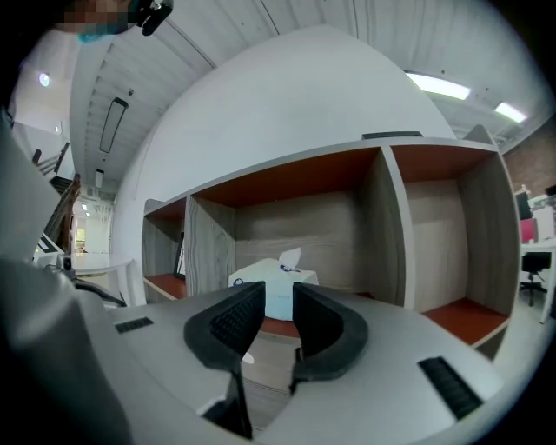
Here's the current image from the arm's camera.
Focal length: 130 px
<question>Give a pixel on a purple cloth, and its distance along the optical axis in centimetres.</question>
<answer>can't see any purple cloth</answer>
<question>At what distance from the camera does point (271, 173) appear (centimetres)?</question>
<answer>17.3</answer>
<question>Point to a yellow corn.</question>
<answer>not visible</answer>
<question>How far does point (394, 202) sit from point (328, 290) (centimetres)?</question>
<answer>10.9</answer>
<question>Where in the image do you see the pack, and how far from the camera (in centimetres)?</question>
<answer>(270, 295), 15.9cm</answer>
